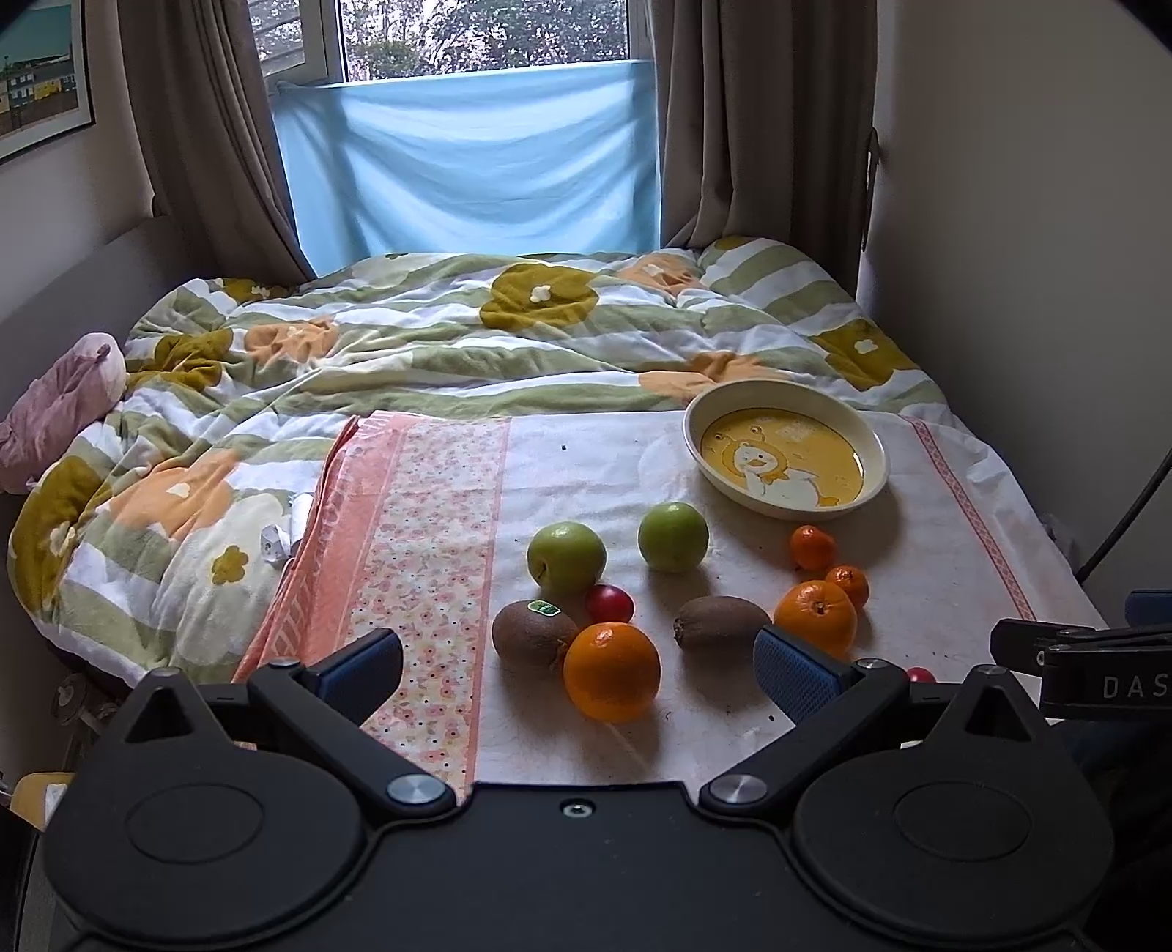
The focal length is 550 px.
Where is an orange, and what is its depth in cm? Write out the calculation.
Position in the image: (612, 663)
Edges: (611, 622), (611, 721)
Apparent size = 721 - 622 = 99 px
Real size ~ 6.0 cm
Depth = focal length * real size / apparent size = 550 * 6.0 / 99 = 33.3 cm
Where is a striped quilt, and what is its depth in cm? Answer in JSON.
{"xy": [140, 563], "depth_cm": 64.4}
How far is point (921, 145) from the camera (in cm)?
94.0
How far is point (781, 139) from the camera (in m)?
1.112
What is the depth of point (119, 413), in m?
0.816
